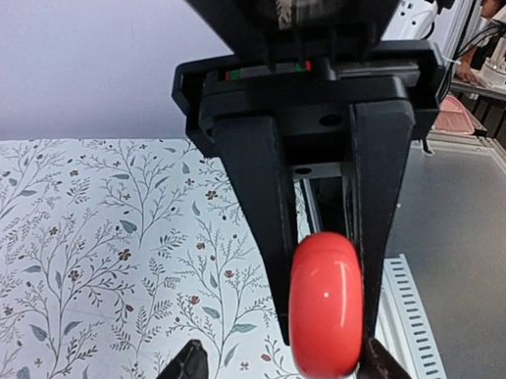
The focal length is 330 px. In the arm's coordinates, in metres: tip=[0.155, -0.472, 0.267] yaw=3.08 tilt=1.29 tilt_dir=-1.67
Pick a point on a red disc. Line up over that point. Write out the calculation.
Red disc: at (327, 306)
Where the gripper would land: (283, 354)
Error right in the image ≈ 0.008 m
Error up in the image ≈ 0.005 m
Image right, in the arm's axes = (cos(yaw), sin(yaw)) = (cos(3.08), sin(3.08)) = (-0.998, 0.062)
Image up, in the arm's axes = (-sin(yaw), cos(yaw)) = (-0.062, -0.998)
Move = error right * image right + error up * image up = 0.008 * (-0.998, 0.062) + 0.005 * (-0.062, -0.998) = (-0.008, -0.004) m
New position = tip + move = (0.155, -0.472) + (-0.008, -0.004) = (0.147, -0.476) m
Distance to move = sqrt((-0.008)^2 + (-0.004)^2) = 0.009 m
Lined up before the move (within 0.02 m)? 0.009 < 0.02, so yes
